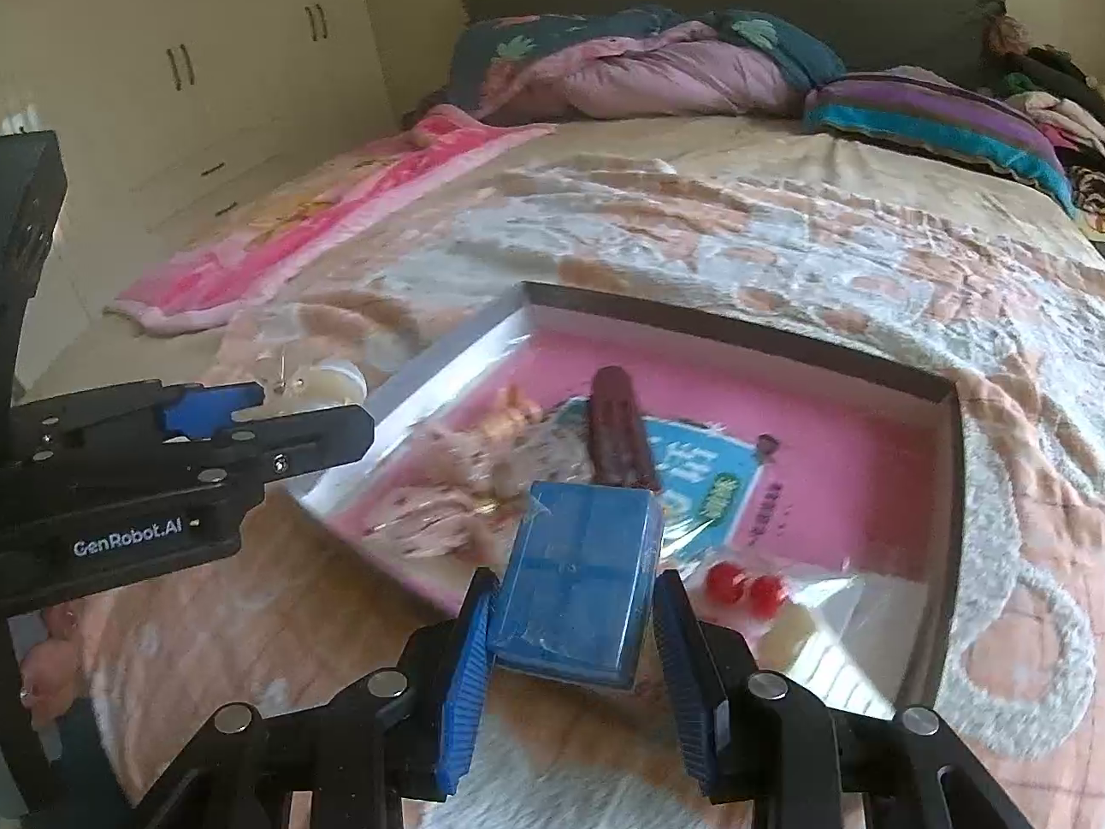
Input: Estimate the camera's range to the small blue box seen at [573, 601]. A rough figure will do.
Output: Approx. 10 centimetres
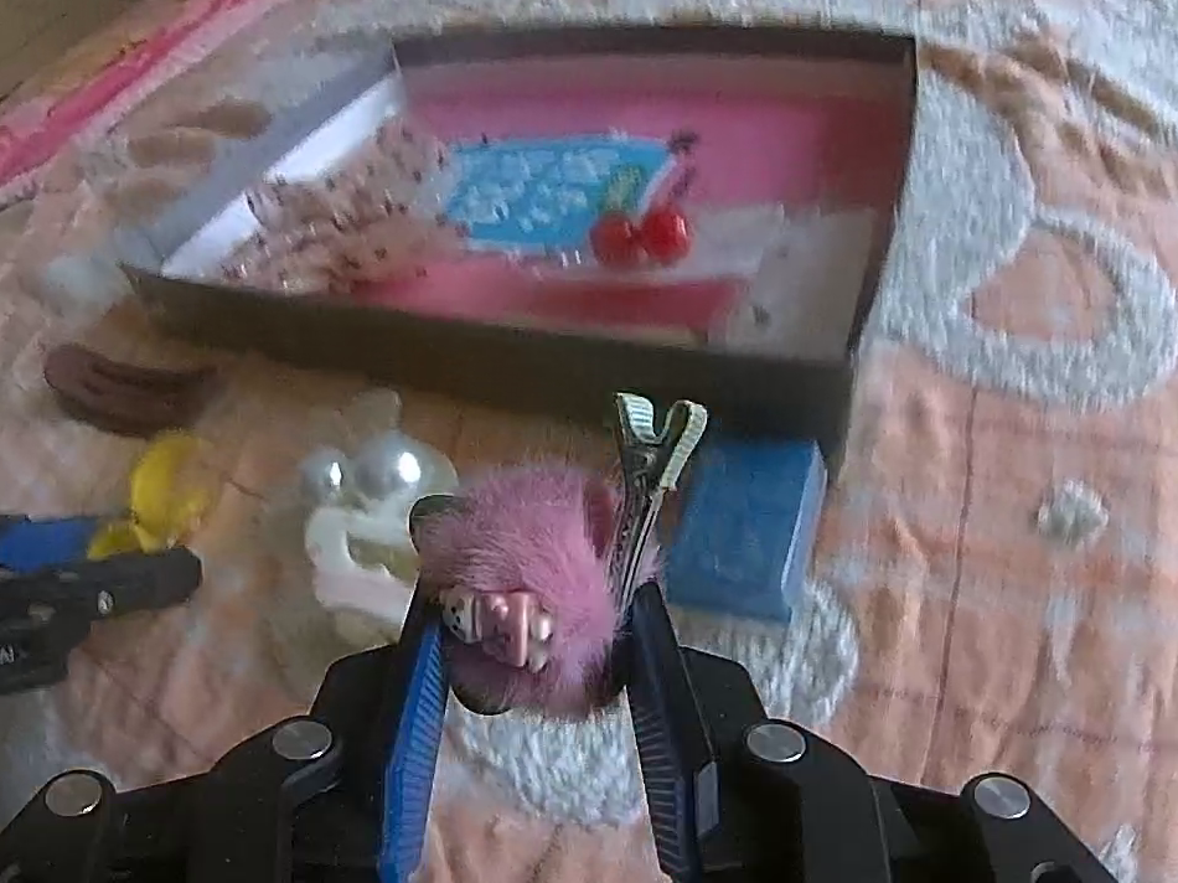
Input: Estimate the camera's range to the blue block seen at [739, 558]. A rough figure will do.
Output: Approx. 16 centimetres
